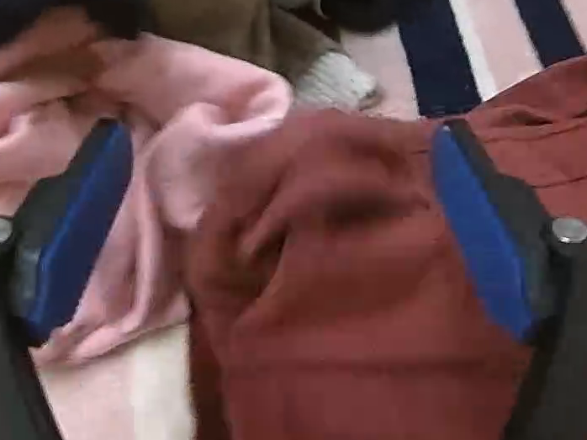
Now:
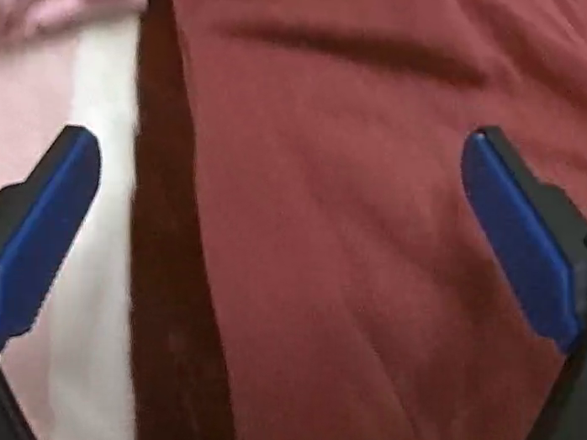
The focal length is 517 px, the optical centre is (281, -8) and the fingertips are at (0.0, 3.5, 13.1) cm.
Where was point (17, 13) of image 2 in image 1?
[65, 349]
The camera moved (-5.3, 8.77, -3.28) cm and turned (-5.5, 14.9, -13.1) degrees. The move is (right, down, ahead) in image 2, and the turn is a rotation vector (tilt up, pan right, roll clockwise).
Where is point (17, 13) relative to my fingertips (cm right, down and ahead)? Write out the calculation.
In image 1: (65, 349)
Lens distortion: too large to triangulate
Depth ≈ 16.2 cm
Right of the camera ≈ -9.1 cm
Down from the camera ≈ 0.7 cm
From the fingertips = (right, down, depth) - fingertips = (-9.1, 0.7, 16.2) - (0.0, 3.5, 13.1) = (-9.1, -2.8, 3.1) cm
Would the fingertips close on that exact spot? no
